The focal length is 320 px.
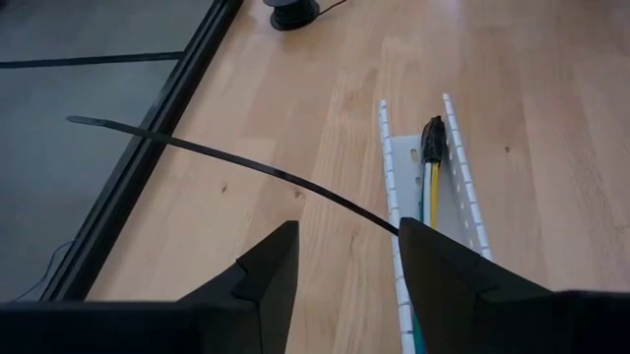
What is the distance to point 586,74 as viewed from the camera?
0.899 feet

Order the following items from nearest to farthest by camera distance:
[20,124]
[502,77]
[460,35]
1. [502,77]
2. [460,35]
3. [20,124]

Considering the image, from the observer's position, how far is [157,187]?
31.1 centimetres

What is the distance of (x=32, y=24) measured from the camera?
7.856 ft

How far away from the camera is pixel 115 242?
0.287 metres

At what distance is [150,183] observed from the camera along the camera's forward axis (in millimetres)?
316

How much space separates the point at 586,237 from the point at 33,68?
9.278ft

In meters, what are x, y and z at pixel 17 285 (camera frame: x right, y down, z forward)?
(-1.128, 0.399, 1.187)

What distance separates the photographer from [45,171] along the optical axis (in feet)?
4.878

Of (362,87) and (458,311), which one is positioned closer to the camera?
(458,311)

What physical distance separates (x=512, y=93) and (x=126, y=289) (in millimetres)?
370

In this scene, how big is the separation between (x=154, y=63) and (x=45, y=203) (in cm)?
89.1

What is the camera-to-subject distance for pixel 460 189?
0.217 meters

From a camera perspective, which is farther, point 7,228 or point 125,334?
point 7,228

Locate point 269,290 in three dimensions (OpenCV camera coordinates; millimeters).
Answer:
(-10, 22, 63)

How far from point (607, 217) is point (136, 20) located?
2.574 metres

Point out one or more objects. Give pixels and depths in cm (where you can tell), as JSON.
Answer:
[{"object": "slim black ziptie", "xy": [242, 161]}, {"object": "cables", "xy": [433, 187]}, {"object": "channel", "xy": [395, 197], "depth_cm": 20.3}]

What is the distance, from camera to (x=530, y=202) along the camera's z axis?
227 millimetres
